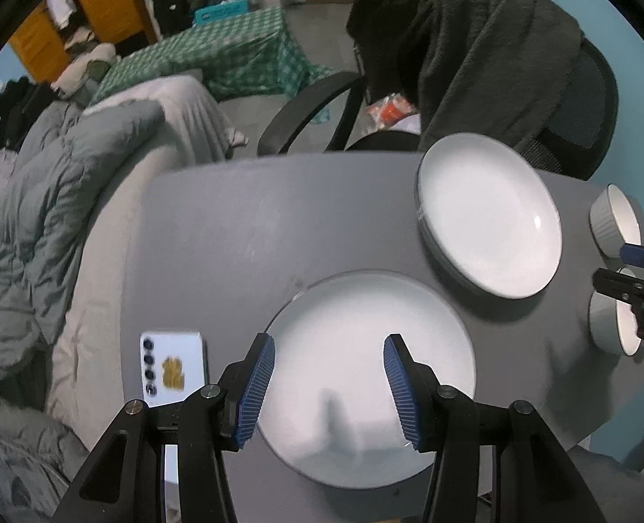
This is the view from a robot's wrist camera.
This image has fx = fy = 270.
Could you estimate how far the smaller plate at 369,378 is from the camera, in cm? Digits only.
18.7
Could you estimate how far the phone at 175,365 is from the camera, in cm? Digits only.
18.4
Could you estimate how far pixel 161,198 is from the camera, in cm? Digits only.
23.5
Could you estimate how far pixel 106,259 is from the camera, in cm? Digits only.
46.0
Could you estimate how far pixel 128,370 is from the camera, in cm? Digits only.
18.3
Could you estimate how far pixel 423,388 is from the camera, in cm? Digits only.
7.5
Please tell me the depth of pixel 232,232 as seen from the camera. (Unit: cm) Digits only.
22.4
